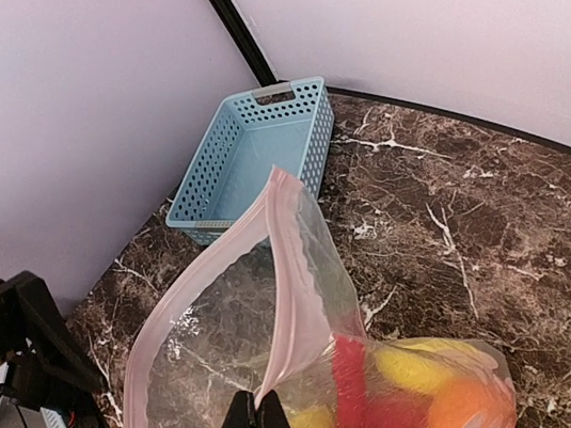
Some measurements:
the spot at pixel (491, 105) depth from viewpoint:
494 millimeters.
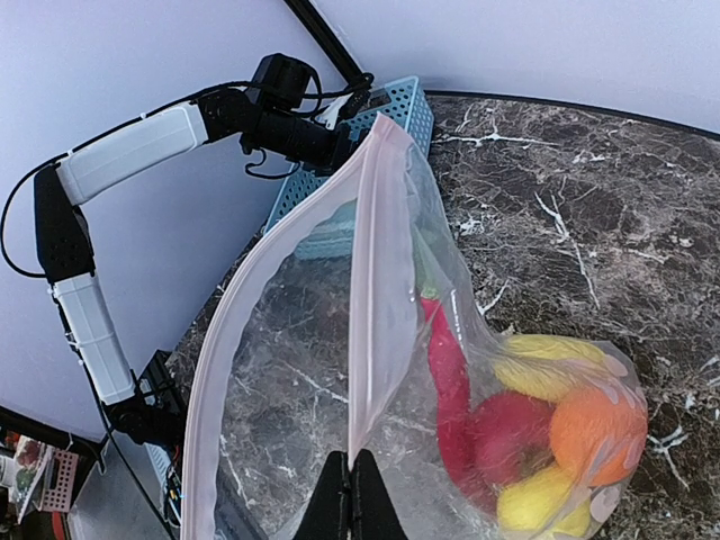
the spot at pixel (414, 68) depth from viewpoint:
658 millimeters.
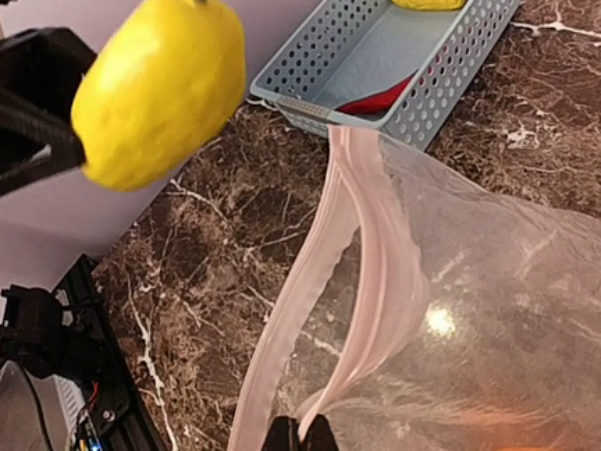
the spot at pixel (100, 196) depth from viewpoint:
686 millimeters.
